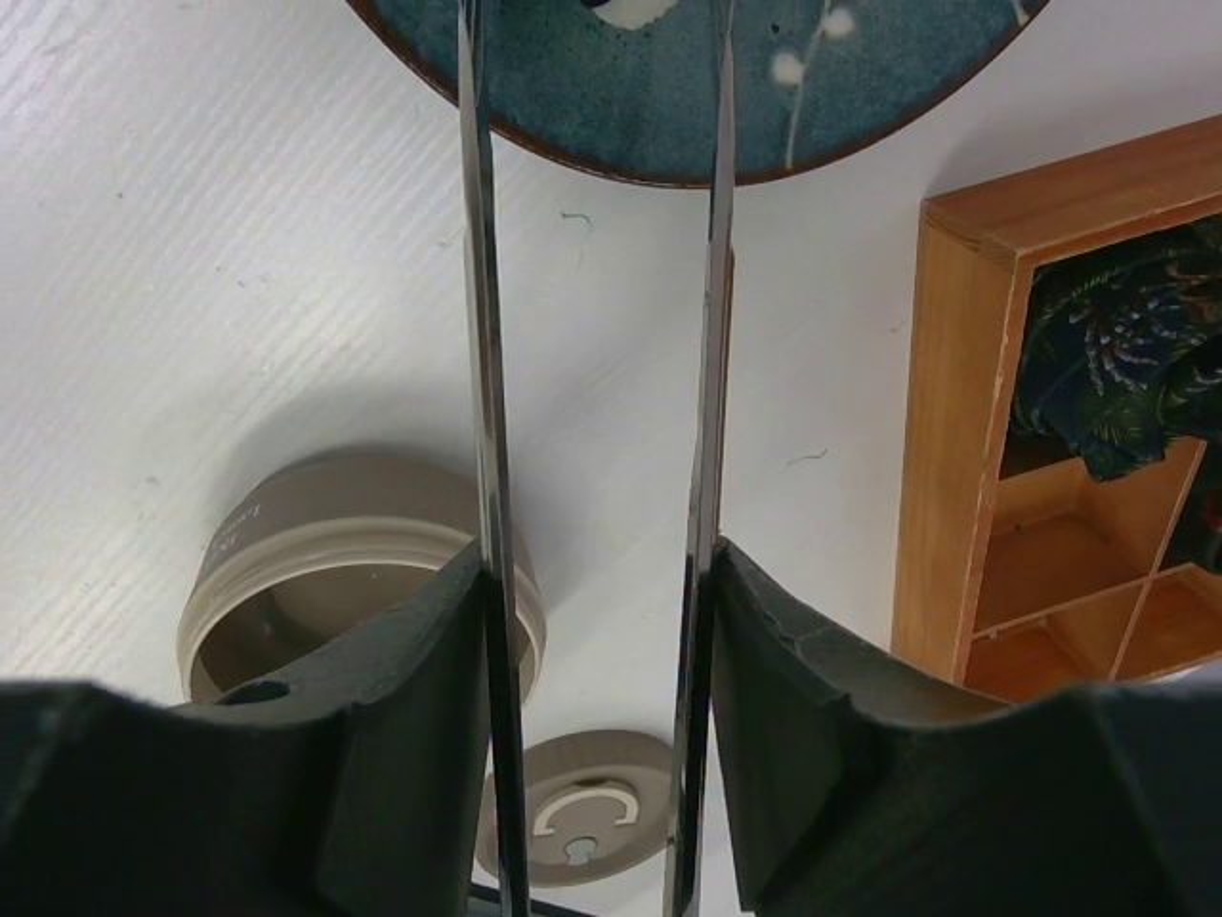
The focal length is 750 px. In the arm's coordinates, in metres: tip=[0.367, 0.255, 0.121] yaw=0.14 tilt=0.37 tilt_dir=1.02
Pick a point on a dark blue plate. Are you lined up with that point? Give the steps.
Dark blue plate: at (608, 100)
Going straight down, the gripper lands at: (521, 325)
Error right in the picture: about 0.023 m
Error up in the picture: about 0.068 m
Picture right, in the arm's axes = (cos(yaw), sin(yaw)) = (cos(0.14), sin(0.14)) = (0.990, 0.140)
Picture up, in the arm's axes = (-sin(yaw), cos(yaw)) = (-0.140, 0.990)
Move = error right * picture right + error up * picture up = 0.023 * (0.990, 0.140) + 0.068 * (-0.140, 0.990) = (0.013, 0.071) m
Goal = tip + move = (0.367, 0.255) + (0.013, 0.071) = (0.380, 0.326) m
Length of the move = sqrt(0.013^2 + 0.071^2) = 0.072 m
Lined up (within 0.02 m)? 0.072 >= 0.02, so no
